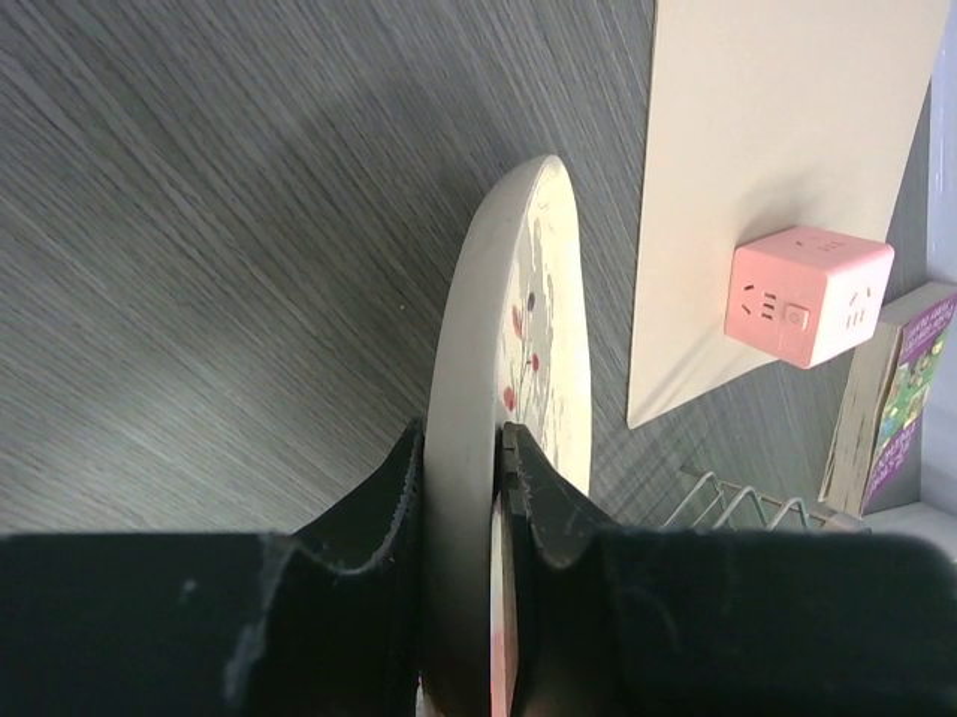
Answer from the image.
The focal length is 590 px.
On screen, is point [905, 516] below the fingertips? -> Yes.
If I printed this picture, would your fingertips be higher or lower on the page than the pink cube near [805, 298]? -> In the picture, the fingertips appear lower than the pink cube near [805, 298].
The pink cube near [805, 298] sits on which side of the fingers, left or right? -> Right, as far as I can tell.
